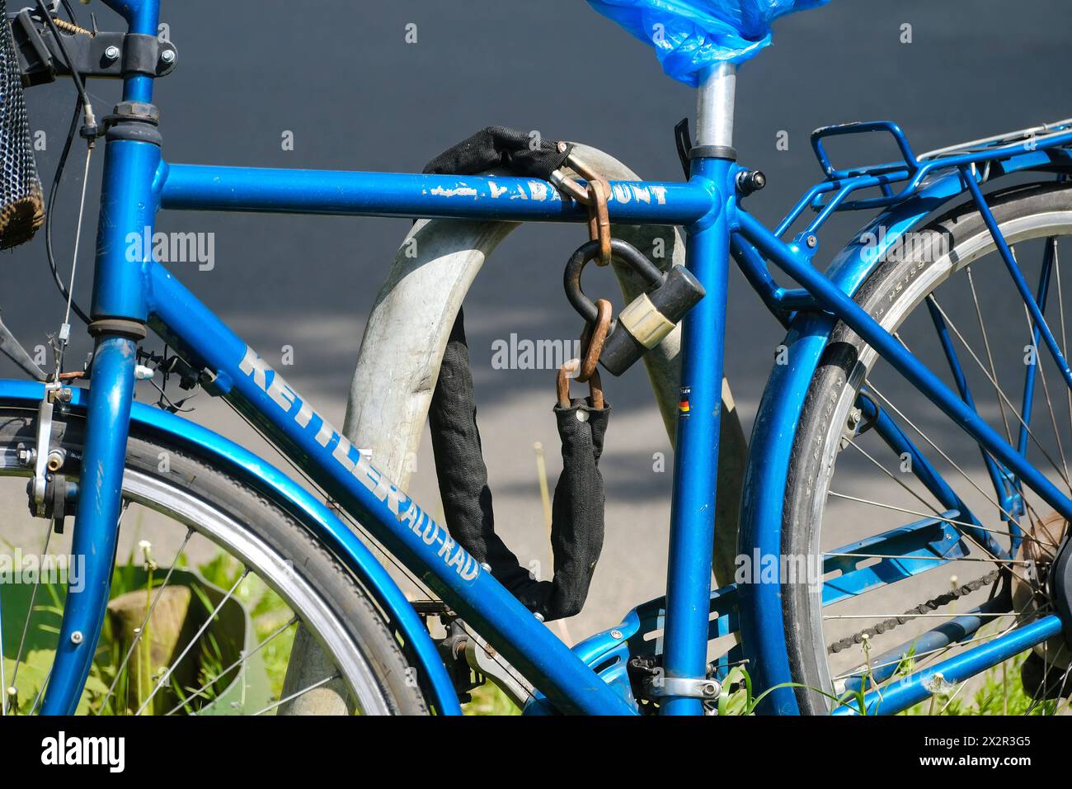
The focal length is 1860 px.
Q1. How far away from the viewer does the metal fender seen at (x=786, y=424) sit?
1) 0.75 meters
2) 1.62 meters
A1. 2)

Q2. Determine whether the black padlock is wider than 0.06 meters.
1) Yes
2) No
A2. 1)

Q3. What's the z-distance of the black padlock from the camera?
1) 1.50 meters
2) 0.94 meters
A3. 1)

